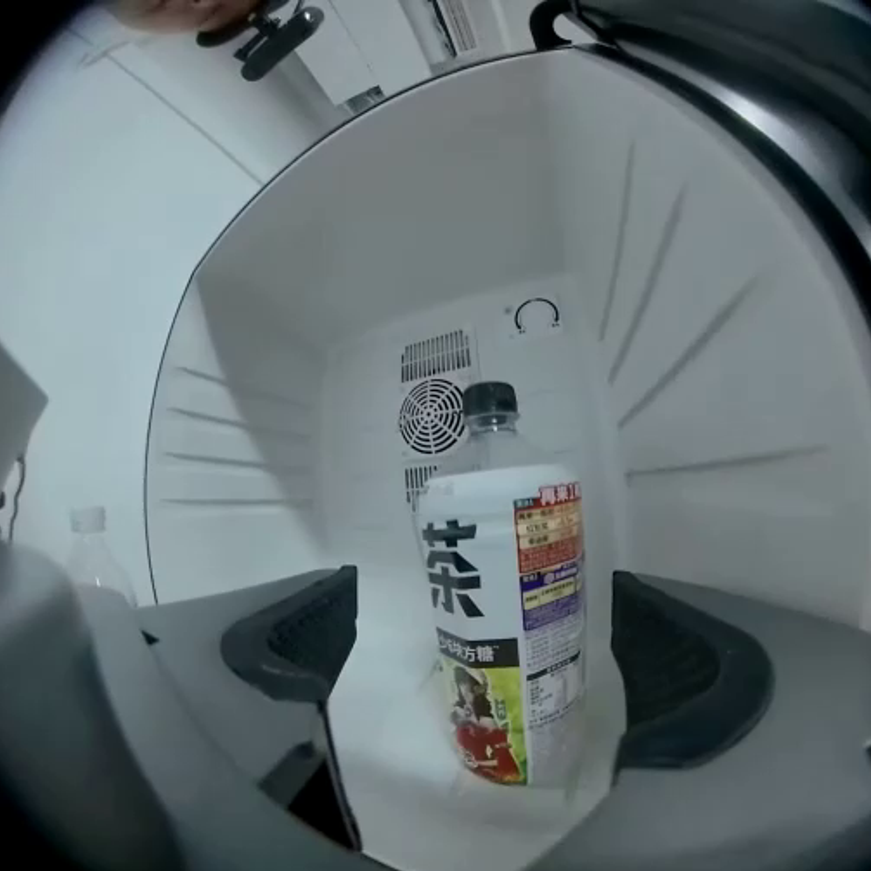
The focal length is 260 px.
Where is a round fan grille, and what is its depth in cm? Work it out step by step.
Pixel: (430, 419)
Edges: (431, 380), (431, 454)
Size in pixels = 454 - 380 = 74 px
True size ≈ 8.1 cm
Distance = focal length × true size / size in pixels = 260 × 8.1 / 74 = 28.5 cm
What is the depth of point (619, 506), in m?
0.20
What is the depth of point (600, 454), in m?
0.22
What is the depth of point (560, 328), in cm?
24.2
